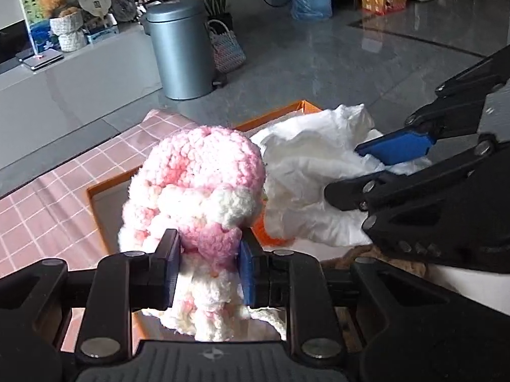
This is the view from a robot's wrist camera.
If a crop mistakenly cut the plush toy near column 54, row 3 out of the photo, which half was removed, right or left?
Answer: Left
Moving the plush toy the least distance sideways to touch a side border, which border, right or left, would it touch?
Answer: Left
